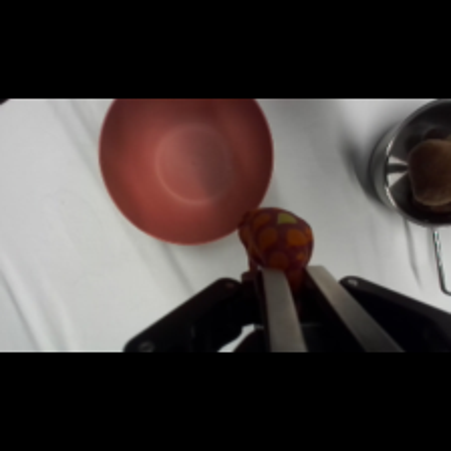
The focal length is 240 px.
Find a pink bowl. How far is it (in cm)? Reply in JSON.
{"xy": [186, 166], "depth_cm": 29.9}
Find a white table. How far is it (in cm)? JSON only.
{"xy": [61, 272], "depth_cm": 33.0}
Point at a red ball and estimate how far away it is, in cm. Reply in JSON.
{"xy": [276, 238], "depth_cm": 12.5}
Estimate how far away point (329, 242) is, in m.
0.32
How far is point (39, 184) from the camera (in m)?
0.31
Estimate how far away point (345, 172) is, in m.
0.30
